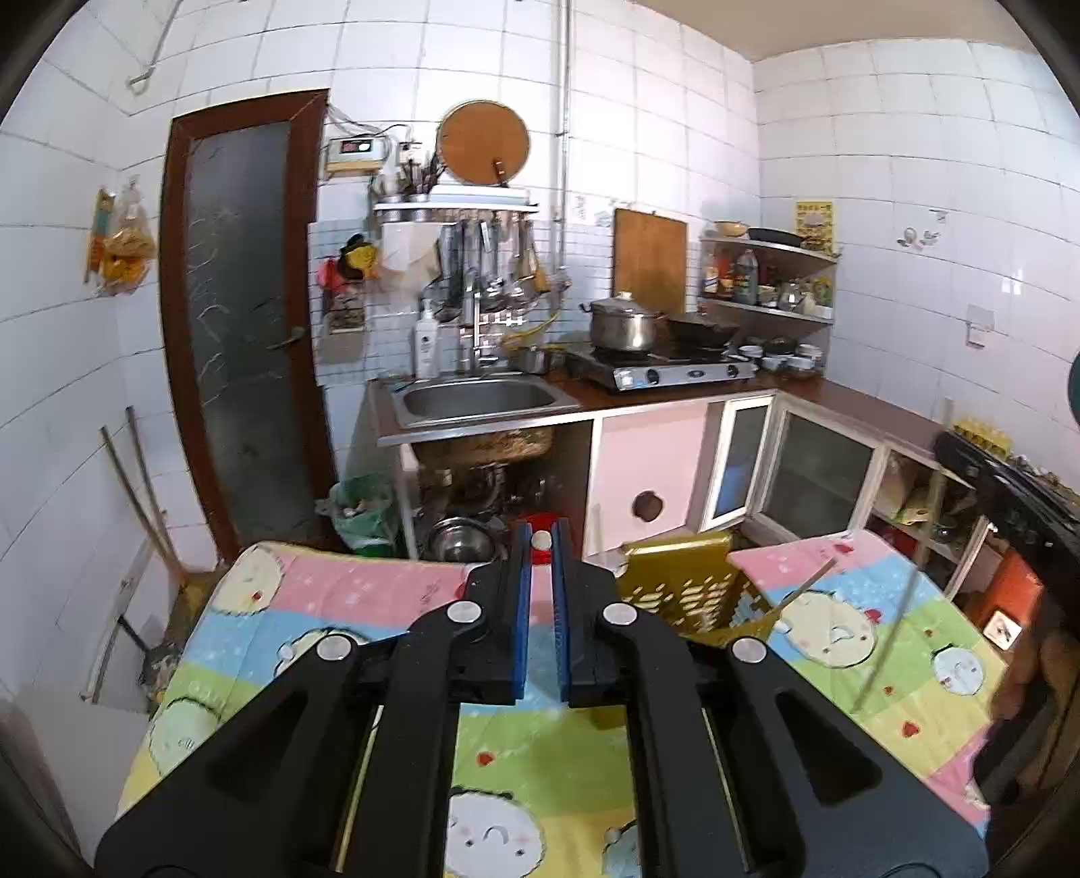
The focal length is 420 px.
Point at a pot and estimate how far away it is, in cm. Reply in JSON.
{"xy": [620, 324], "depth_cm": 136.2}
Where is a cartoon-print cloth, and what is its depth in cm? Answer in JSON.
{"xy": [838, 654], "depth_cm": 34.8}
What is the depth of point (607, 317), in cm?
137.2
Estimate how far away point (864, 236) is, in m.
1.408
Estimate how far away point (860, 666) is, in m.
0.320
